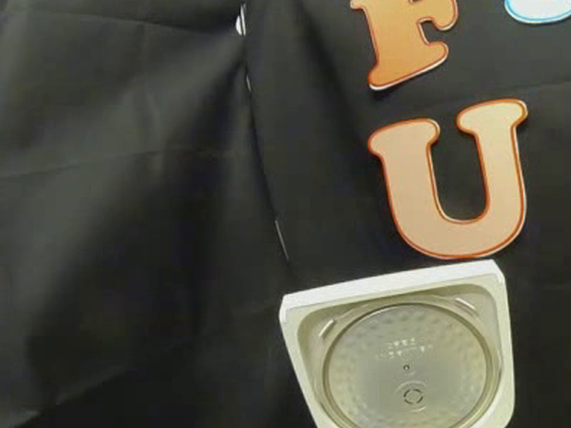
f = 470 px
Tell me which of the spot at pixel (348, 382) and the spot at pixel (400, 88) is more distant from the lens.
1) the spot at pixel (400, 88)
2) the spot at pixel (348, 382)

1

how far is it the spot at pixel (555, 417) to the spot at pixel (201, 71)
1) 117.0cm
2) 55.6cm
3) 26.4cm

1

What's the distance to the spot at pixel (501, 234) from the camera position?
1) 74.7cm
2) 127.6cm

1

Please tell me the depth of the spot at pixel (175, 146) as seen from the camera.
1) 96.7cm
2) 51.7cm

1

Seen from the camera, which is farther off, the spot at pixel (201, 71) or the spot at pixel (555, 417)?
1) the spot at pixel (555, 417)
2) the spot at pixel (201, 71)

2

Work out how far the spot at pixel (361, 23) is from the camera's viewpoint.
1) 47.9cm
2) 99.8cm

2

